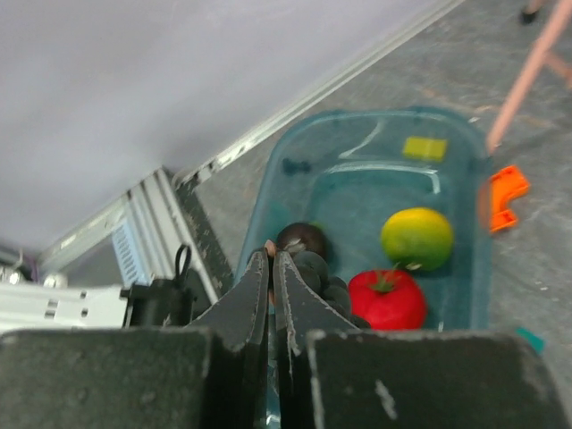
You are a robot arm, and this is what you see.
<question>How far from the camera would you say the spot at pixel (50,118) is? [millimetres] Roughly is fine.</question>
<answer>520 millimeters</answer>
<question>From where the camera sits, does the spot at pixel (198,102) lie nearer than the spot at pixel (354,218)?</question>
<answer>No</answer>
<question>Between the spot at pixel (46,199) and the spot at pixel (18,326), which is further from where the shot was taken?</question>
<answer>The spot at pixel (46,199)</answer>
<question>From the camera, how far is the spot at pixel (564,209)? [millimetres] Roughly is fine.</question>
<answer>427 millimeters</answer>
<question>Give me the range from the camera to the spot at pixel (176,90). [millimetres] Roughly is fine.</question>
<answer>581 millimeters</answer>
<question>Estimate, in the real 3D scene, the distance from the spot at pixel (18,326) to the spot at pixel (176,90). [millimetres] Roughly is fine.</question>
<answer>384 millimeters</answer>
